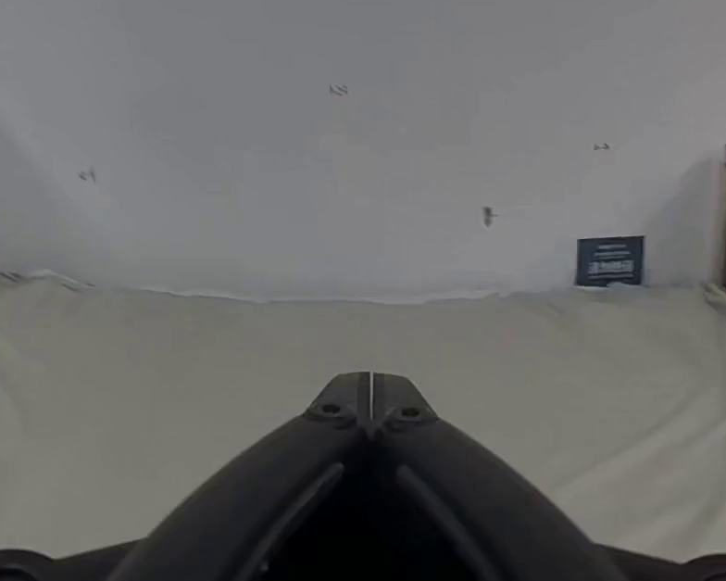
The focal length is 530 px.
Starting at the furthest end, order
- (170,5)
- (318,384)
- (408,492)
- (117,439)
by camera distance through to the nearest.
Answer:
(170,5) → (318,384) → (117,439) → (408,492)

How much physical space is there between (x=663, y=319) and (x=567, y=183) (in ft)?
1.291

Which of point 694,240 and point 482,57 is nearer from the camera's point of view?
point 482,57

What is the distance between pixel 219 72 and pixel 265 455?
46.07 inches

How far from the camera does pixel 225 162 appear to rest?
1151 millimetres

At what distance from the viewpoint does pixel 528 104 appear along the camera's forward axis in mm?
1075

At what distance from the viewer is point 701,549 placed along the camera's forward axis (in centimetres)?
40.8

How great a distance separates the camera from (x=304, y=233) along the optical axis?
118.9cm

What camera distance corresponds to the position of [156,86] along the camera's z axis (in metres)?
1.105

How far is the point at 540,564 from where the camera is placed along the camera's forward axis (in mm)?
56

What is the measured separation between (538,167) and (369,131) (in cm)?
39.2

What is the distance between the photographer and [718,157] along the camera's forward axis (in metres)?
1.076

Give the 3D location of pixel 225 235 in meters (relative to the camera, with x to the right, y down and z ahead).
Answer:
(-0.321, -0.119, 1.203)

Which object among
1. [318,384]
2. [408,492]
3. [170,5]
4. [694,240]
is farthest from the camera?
[694,240]

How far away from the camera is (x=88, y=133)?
3.778ft

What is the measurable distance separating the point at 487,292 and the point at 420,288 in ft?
0.502

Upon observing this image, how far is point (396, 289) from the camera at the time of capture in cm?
121.9

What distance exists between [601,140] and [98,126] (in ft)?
3.960

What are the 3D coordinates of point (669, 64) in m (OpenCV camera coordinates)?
(0.732, -0.493, 1.018)

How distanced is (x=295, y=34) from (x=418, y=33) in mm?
274

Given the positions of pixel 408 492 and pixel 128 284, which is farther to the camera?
pixel 128 284

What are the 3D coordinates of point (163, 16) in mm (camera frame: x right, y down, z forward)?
(-479, -614, 1052)

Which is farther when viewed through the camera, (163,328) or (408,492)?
(163,328)
